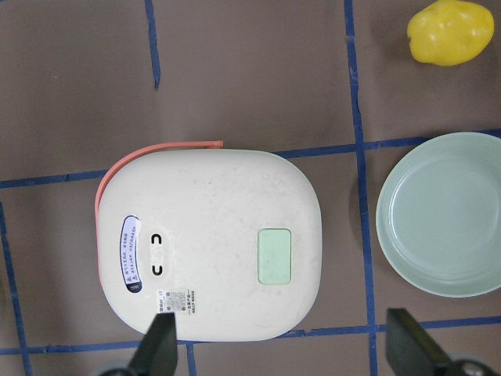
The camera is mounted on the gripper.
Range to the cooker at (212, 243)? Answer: 0.287 m
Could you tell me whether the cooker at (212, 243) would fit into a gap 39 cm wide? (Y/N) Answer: Y
